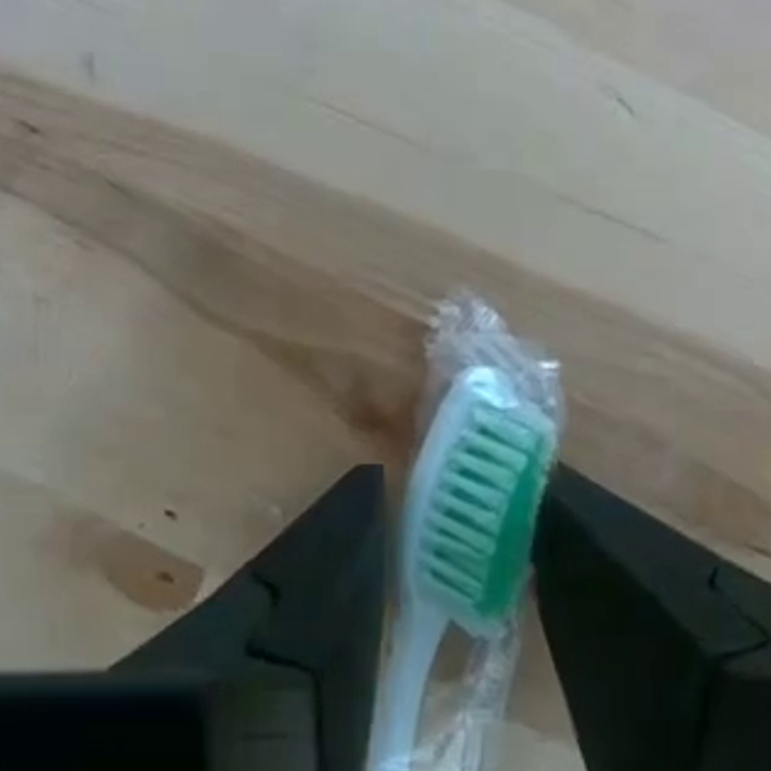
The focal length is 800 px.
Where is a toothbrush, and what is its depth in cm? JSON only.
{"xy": [489, 445], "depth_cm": 9.6}
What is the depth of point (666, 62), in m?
0.109
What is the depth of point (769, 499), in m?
0.111
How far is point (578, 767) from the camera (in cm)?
11.2
